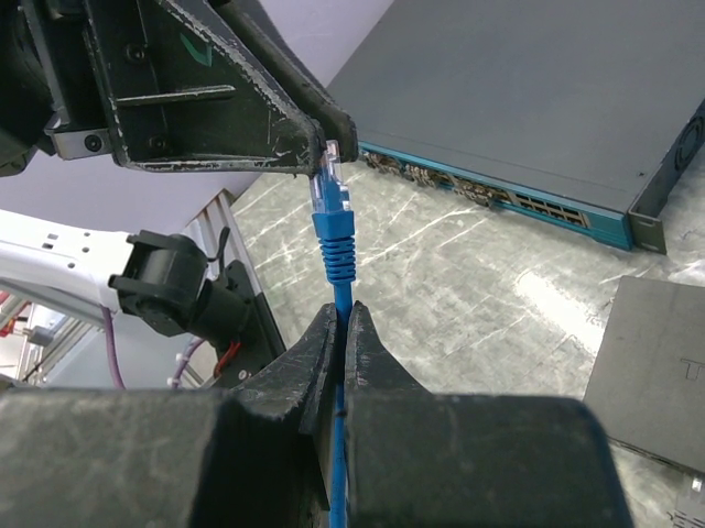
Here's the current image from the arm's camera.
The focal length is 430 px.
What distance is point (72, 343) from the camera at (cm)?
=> approx. 75.0 cm
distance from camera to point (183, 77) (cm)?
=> approx. 14.5 cm
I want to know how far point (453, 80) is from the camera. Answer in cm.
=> approx. 44.3 cm
